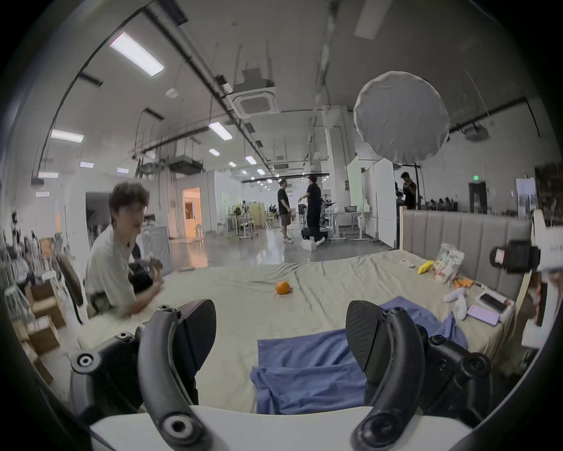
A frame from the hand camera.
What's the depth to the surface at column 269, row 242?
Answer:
Estimated at 4.846m.
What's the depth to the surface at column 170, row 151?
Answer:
Estimated at 6.348m.
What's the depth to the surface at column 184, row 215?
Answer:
Estimated at 6.985m.
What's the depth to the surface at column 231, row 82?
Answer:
Estimated at 4.049m.
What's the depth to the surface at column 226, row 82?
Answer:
Estimated at 3.938m.
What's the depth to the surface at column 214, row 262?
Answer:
Estimated at 3.231m.
